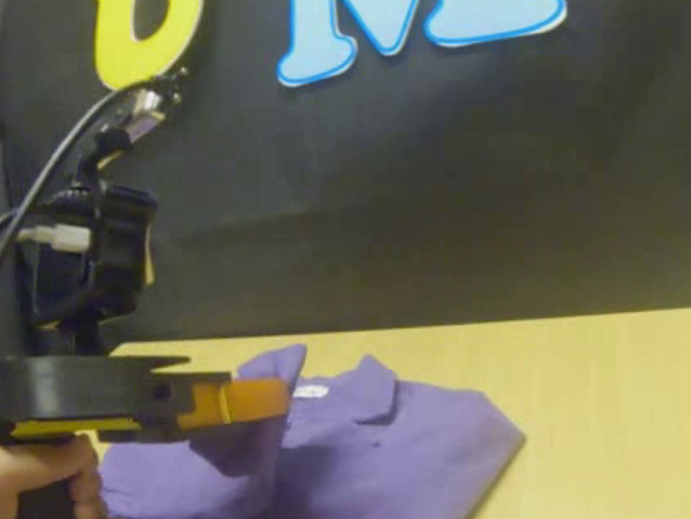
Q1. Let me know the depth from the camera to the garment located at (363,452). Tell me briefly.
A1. The depth is 0.390 metres.

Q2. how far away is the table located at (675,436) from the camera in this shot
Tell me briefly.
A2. That's 0.305 metres.

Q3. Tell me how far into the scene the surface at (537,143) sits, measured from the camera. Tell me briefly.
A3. Looks like 0.484 metres.

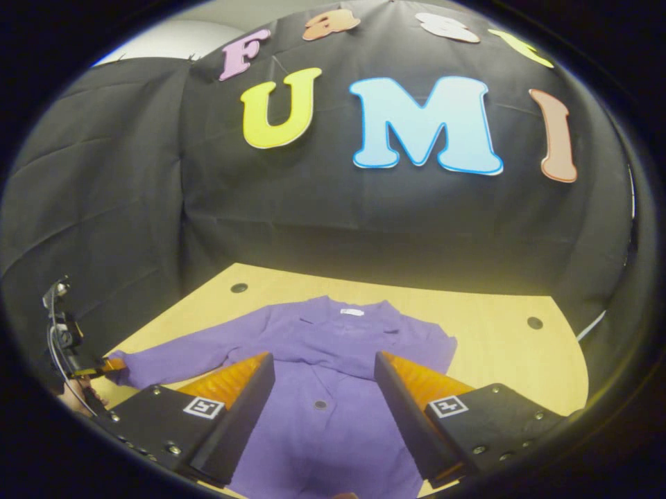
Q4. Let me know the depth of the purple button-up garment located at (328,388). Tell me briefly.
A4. The depth is 0.258 metres.

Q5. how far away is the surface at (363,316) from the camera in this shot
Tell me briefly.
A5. That's 0.437 metres.

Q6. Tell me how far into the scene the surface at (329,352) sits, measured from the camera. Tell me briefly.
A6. Looks like 0.324 metres.

